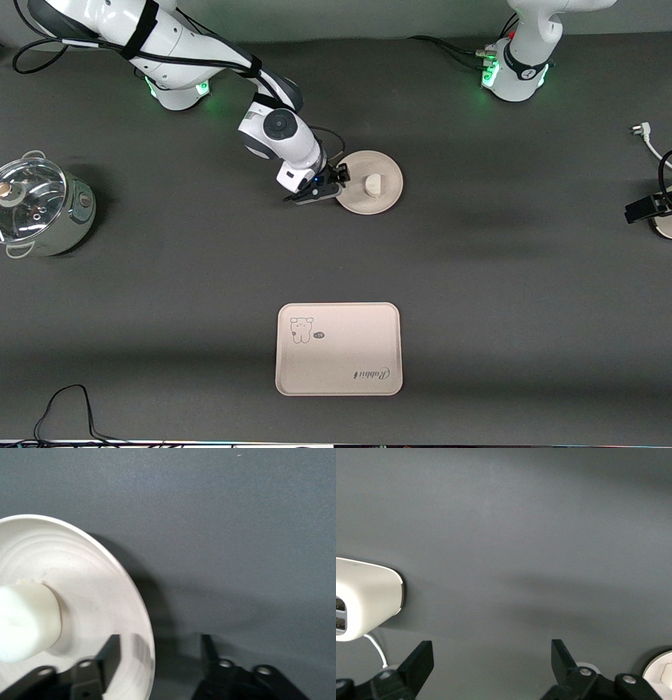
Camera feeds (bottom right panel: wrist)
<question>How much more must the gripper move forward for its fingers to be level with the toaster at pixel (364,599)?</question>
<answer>Approximately 23.7 cm.</answer>
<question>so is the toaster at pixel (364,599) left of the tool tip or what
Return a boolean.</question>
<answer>True</answer>
